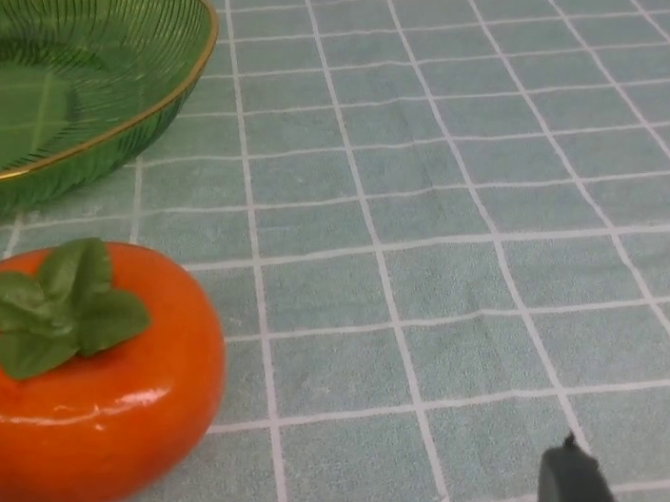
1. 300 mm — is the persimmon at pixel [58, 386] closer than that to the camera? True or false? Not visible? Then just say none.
True.
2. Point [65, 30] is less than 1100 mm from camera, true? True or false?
True.
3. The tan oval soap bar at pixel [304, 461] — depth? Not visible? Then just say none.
none
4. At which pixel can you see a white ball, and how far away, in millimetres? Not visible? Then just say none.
none
